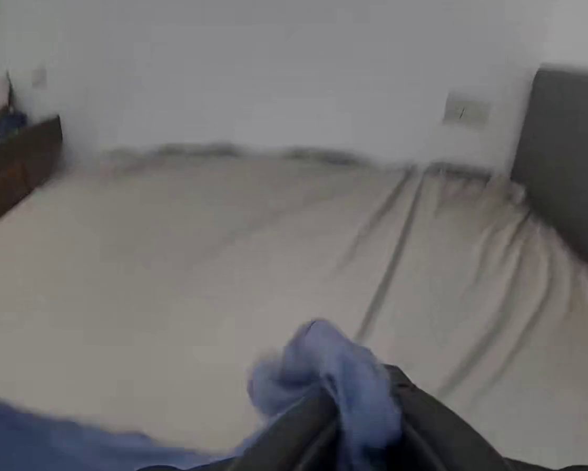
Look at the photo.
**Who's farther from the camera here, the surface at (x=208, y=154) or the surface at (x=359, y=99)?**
The surface at (x=208, y=154).

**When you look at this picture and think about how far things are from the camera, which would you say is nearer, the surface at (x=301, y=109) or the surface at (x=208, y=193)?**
The surface at (x=208, y=193).

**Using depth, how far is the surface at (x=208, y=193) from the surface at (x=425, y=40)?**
0.895 m.

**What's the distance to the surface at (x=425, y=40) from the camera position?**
0.851 m.

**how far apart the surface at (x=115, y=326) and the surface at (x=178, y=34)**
1.123 m.

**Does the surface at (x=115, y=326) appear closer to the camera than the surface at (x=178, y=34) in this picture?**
Yes.

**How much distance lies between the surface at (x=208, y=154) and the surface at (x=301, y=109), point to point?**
0.411 m.

